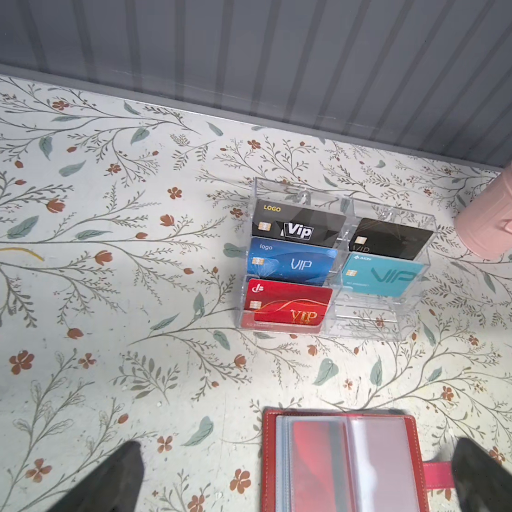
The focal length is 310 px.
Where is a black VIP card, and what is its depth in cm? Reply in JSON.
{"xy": [291, 223], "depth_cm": 29.7}
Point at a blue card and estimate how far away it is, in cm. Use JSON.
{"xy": [287, 261], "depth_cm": 30.7}
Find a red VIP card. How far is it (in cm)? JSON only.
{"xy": [278, 302], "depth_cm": 31.1}
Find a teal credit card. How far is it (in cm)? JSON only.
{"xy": [377, 275], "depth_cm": 33.7}
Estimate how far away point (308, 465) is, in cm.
26.8
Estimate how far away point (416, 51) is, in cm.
46.7
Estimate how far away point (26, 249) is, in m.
0.290
